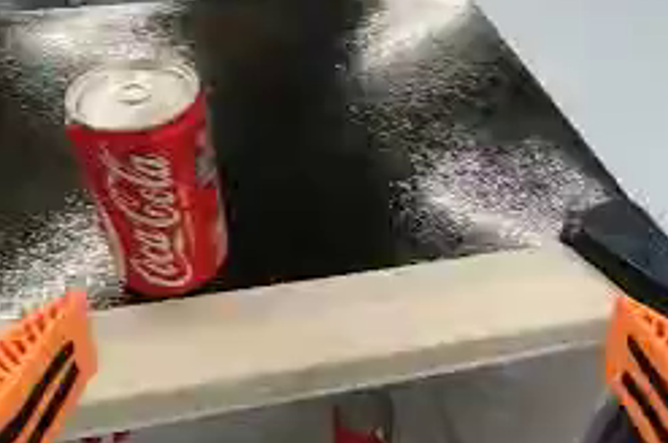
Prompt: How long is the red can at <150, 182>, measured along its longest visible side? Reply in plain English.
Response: 4.3 inches or so.

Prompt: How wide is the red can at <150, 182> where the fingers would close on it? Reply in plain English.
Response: I'd say 2.1 inches.

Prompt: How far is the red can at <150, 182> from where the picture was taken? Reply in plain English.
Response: Approximately 10.6 inches.

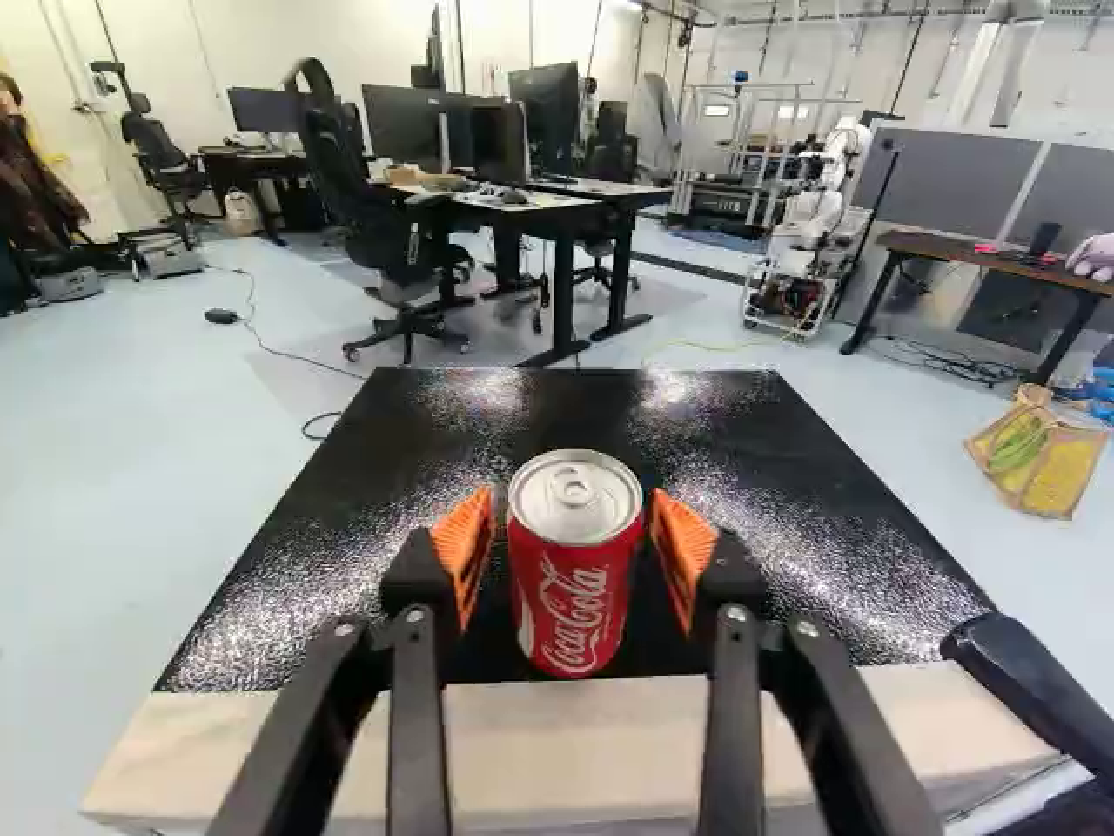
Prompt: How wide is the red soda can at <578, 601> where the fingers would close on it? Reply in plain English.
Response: I'd say 2.0 inches.

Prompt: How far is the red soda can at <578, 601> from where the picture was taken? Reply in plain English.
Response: Approximately 6.5 inches.

